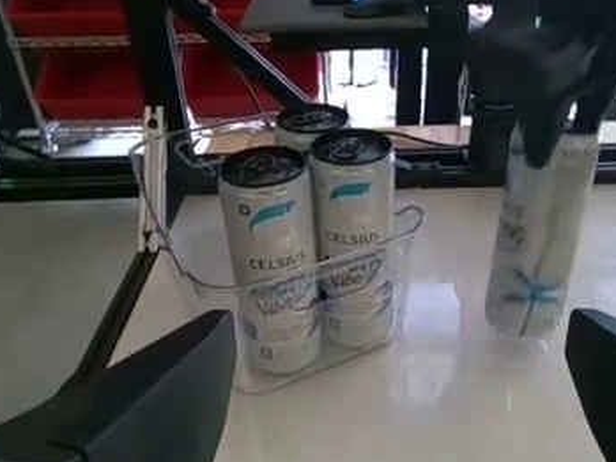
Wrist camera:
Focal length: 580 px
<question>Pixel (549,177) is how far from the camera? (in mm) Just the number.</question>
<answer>339</answer>
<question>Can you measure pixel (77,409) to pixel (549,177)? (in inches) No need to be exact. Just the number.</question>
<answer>13</answer>
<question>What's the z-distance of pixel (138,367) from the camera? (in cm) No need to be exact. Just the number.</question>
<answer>8</answer>
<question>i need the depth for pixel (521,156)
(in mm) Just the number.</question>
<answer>345</answer>
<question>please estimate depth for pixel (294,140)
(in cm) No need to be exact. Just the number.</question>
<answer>39</answer>
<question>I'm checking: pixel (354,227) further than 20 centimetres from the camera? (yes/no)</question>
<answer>Yes.</answer>
